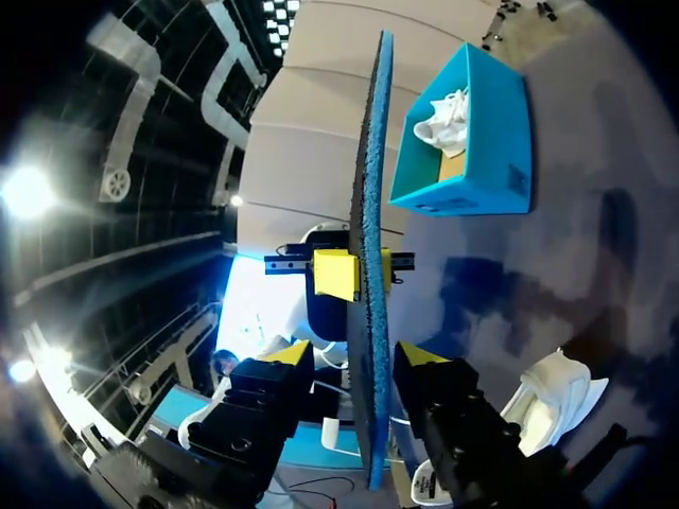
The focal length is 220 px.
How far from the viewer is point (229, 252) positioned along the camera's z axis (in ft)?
16.255

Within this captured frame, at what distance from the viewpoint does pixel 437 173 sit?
0.603 meters

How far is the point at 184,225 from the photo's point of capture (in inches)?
143.80

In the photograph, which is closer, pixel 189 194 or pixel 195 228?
pixel 189 194

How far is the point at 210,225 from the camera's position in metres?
4.393

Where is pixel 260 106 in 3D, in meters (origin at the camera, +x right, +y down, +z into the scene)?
(-0.785, -1.285, 1.410)

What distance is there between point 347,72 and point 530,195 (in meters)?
2.090

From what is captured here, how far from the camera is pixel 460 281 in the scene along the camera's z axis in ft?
1.434

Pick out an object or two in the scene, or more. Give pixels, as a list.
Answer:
- insole (371,159)

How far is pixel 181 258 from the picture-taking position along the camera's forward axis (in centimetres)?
377.9

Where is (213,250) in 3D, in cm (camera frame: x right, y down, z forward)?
(-342.2, -24.6, 464.5)

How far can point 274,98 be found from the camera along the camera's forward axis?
4.697 ft

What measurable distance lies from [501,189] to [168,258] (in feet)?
16.732

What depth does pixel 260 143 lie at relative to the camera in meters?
1.516

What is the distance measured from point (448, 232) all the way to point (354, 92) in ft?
5.708

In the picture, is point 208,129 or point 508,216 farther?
point 208,129

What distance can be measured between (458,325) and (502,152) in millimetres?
333

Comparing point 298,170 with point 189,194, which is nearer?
point 298,170
